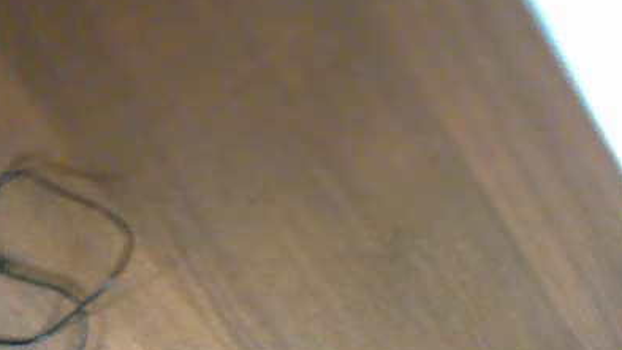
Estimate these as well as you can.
In this photo, of point (197, 197) and point (443, 41), the one closer to the camera is point (197, 197).
The camera sees point (98, 216) at a depth of thirty-seven centimetres.
From where the picture was taken, point (404, 30) is about forty-seven centimetres away.
From point (443, 41) to point (92, 124) it is thirty-two centimetres.
Looking through the camera, point (64, 175) is about thirty-six centimetres away.
In the real scene, point (233, 154) and point (98, 216) are separated by eleven centimetres, point to point.
The vector from point (404, 30) to point (197, 197) has a length of twenty-four centimetres.
In camera coordinates, point (233, 154) has a depth of forty-one centimetres.
